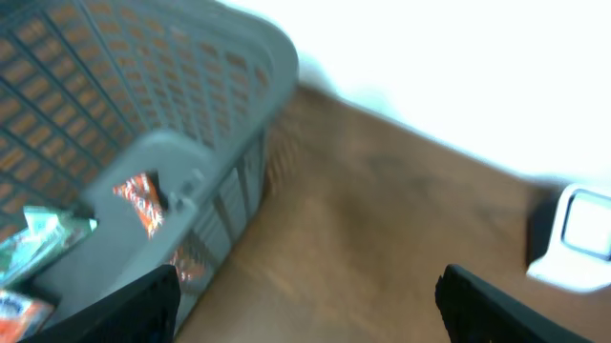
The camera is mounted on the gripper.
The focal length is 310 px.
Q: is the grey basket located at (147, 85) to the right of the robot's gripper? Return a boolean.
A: False
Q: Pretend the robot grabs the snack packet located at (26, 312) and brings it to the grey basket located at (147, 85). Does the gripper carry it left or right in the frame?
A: right
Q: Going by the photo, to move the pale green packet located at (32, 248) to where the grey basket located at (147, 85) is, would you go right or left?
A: right
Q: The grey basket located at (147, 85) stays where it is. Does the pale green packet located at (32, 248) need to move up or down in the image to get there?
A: up
